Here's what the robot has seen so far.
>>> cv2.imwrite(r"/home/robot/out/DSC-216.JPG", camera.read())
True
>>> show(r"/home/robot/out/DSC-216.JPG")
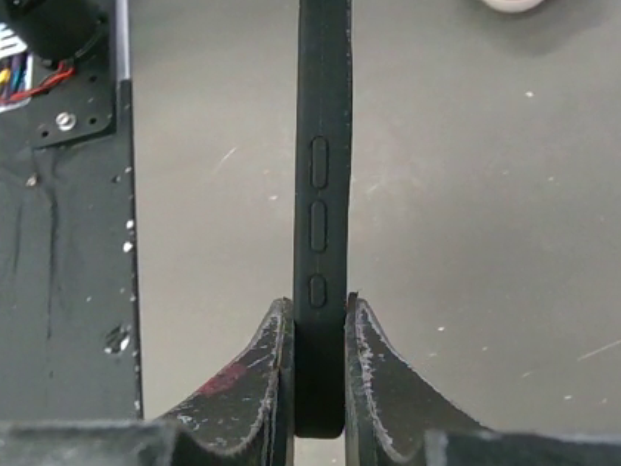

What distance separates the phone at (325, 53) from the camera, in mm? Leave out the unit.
130
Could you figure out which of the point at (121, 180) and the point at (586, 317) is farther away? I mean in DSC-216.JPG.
point at (121, 180)
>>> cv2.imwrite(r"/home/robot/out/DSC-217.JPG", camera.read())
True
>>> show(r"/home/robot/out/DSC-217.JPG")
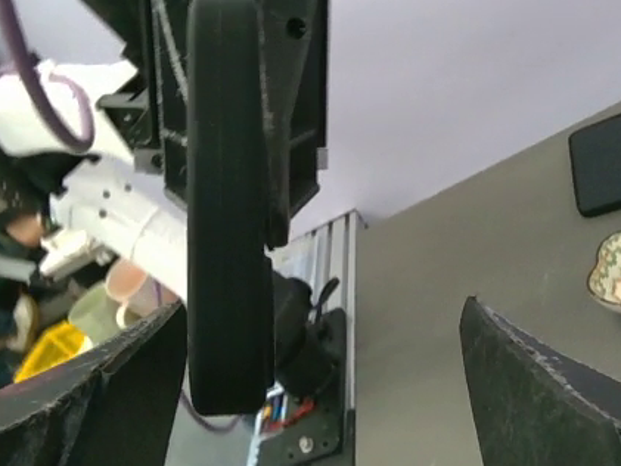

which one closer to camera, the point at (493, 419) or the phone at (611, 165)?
point at (493, 419)
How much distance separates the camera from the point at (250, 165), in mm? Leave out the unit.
96
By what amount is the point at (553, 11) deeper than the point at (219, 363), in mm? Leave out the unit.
581
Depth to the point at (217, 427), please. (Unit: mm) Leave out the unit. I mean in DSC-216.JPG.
75
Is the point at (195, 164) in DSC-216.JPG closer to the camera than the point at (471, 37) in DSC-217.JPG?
Yes
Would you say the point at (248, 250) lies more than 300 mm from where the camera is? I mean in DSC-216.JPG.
Yes
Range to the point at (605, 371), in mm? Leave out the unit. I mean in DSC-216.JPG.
308
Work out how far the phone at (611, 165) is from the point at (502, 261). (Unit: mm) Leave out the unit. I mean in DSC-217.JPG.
154
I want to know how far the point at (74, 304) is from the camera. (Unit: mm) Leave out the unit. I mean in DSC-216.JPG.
400
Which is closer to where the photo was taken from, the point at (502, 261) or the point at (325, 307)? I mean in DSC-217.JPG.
point at (502, 261)
